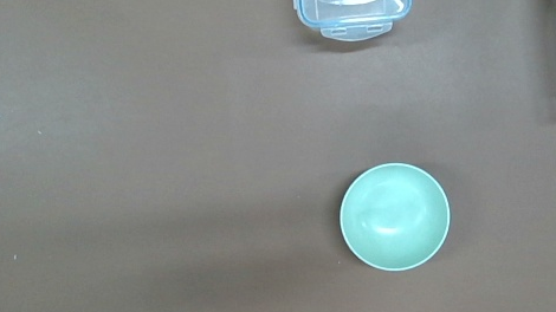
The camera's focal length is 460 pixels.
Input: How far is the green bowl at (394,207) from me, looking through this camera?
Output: around 0.606m
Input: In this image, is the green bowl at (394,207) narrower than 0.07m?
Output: no
